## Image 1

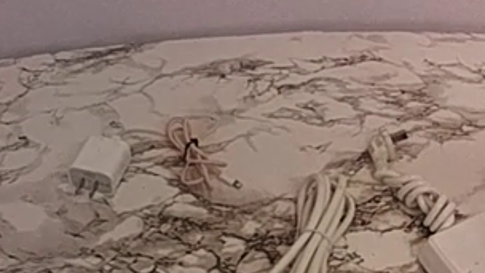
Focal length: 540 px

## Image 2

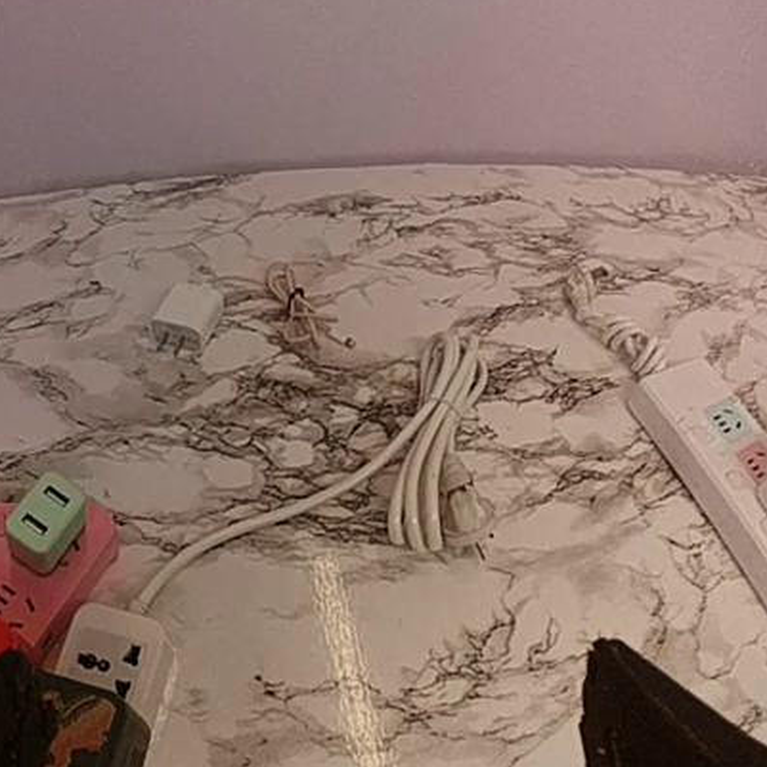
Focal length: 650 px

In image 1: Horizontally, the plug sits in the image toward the left.
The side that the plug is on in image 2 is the left.
